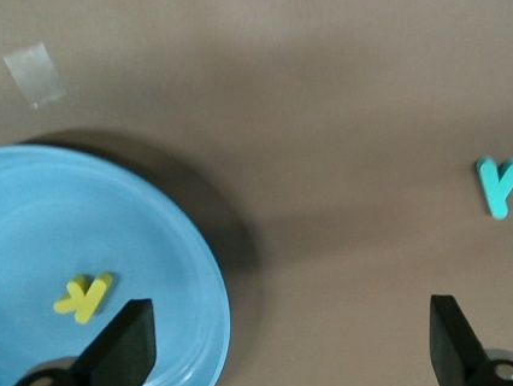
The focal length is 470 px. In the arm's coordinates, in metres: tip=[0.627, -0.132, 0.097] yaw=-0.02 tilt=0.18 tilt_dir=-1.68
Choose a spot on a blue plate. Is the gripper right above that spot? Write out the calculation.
Blue plate: at (21, 209)
Where the gripper would land: (308, 191)
Gap right in the image: about -0.164 m
Gap up in the image: about -0.007 m
Image right, in the arm's axes = (cos(yaw), sin(yaw)) = (cos(-0.02), sin(-0.02)) = (1.000, -0.020)
Image up, in the arm's axes = (-sin(yaw), cos(yaw)) = (0.020, 1.000)
Move = gap right * image right + gap up * image up = -0.164 * (1.000, -0.020) + (-0.007) * (0.020, 1.000) = (-0.164, -0.004) m
Goal = tip + move = (0.627, -0.132) + (-0.164, -0.004) = (0.463, -0.136) m
Length of the move = sqrt((-0.164)^2 + (-0.004)^2) = 0.164 m
Lined up (within 0.02 m)? 0.164 >= 0.02, so no
